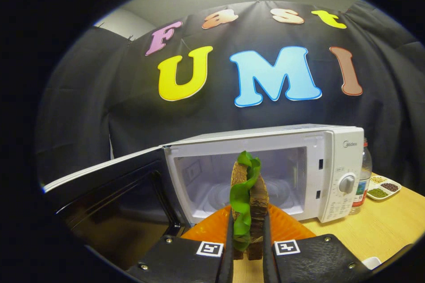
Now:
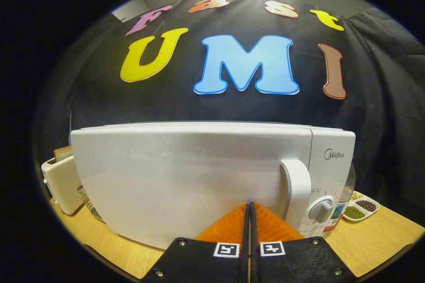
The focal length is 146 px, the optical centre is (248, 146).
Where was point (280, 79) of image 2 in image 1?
[304, 86]
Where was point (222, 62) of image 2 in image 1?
[254, 77]
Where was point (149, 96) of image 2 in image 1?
[195, 111]
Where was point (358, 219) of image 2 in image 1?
[382, 198]
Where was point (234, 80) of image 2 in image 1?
[267, 92]
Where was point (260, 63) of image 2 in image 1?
[286, 75]
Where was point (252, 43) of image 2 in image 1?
[274, 57]
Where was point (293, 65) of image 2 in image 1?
[312, 72]
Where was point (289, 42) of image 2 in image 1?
[304, 50]
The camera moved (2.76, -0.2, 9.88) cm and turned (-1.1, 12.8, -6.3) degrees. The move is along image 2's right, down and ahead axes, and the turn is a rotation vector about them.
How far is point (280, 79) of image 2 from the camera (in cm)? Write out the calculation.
Same point in image 1: (304, 86)
Lens distortion: too large to triangulate
Depth: about 42.3 cm
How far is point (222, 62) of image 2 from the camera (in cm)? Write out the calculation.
Same point in image 1: (254, 77)
Lens distortion: too large to triangulate
Depth: about 40.2 cm
